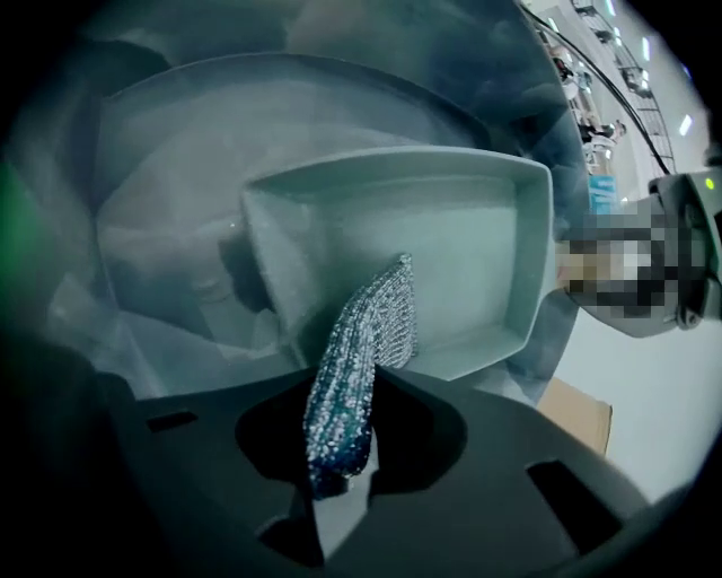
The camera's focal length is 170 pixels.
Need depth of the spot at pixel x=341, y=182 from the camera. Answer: approximately 8.7 cm
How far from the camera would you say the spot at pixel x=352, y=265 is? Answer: approximately 11.2 cm
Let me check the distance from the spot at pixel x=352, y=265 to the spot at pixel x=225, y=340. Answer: approximately 10.6 cm
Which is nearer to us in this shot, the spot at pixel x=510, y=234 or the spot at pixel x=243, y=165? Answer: the spot at pixel x=243, y=165
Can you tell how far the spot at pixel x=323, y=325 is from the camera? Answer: approximately 12.4 cm
